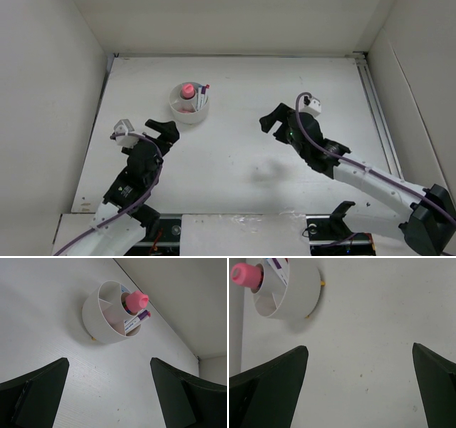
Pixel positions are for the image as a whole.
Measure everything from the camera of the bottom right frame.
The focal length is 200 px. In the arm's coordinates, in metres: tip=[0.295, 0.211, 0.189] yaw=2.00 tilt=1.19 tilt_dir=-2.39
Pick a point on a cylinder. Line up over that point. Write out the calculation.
Cylinder: at (245, 274)
Spot straight below the gripper: (434, 354)
Gap right in the image: about -0.272 m
Gap up in the image: about 0.146 m
Image right, in the arm's axes = (cos(yaw), sin(yaw)) = (cos(2.00), sin(2.00)) = (-0.416, 0.909)
Image up, in the arm's axes = (-sin(yaw), cos(yaw)) = (-0.909, -0.416)
Move = gap right * image right + gap up * image up = -0.272 * (-0.416, 0.909) + 0.146 * (-0.909, -0.416) = (-0.020, -0.308) m
Target = tip + move = (0.295, 0.211) + (-0.020, -0.308) = (0.275, -0.097) m
Length of the move = sqrt((-0.020)^2 + (-0.308)^2) = 0.309 m
Lined up before the move (within 0.02 m)? 0.309 >= 0.02, so no
